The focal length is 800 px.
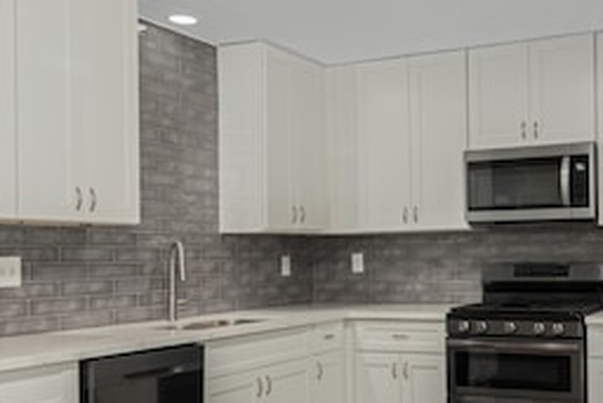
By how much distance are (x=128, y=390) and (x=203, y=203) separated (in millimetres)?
1623

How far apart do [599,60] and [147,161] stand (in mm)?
2444

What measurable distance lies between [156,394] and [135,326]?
75cm

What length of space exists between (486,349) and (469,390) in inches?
9.4

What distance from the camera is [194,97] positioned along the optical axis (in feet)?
15.1

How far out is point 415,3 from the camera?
3.92 metres

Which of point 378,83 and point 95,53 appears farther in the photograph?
point 378,83

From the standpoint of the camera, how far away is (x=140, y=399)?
322 cm

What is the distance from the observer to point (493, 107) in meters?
4.63

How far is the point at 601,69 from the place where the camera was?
427 cm

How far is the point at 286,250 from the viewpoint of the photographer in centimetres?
534

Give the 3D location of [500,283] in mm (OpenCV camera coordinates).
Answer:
(1205, 497, 4730)

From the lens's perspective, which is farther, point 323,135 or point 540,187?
point 323,135

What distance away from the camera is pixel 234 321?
14.6 ft

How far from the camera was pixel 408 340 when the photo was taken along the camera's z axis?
4496 mm

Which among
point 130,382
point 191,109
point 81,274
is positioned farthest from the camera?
point 191,109

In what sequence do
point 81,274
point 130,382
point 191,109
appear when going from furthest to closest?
point 191,109 → point 81,274 → point 130,382

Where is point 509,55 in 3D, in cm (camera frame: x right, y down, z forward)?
(121, -84, 459)

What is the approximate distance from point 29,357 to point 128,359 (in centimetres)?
41

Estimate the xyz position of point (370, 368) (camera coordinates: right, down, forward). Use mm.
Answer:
(404, 971, 4604)

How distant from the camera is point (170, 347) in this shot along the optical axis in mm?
3370

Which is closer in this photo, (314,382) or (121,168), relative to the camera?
(121,168)

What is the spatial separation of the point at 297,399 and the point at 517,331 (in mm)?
1205
